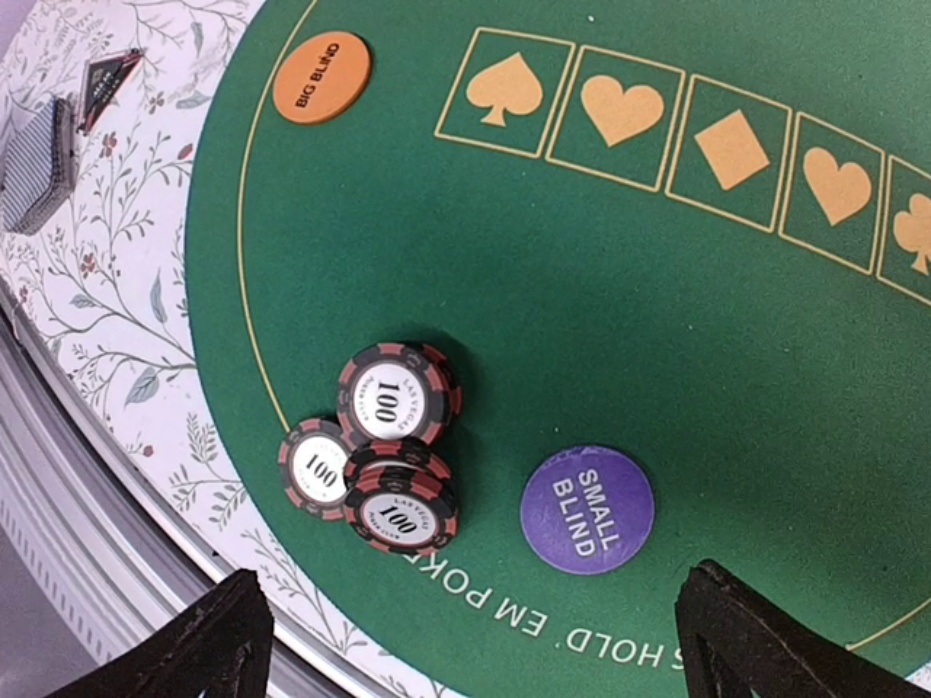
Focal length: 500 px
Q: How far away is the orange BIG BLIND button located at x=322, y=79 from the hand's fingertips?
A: 20.7 centimetres
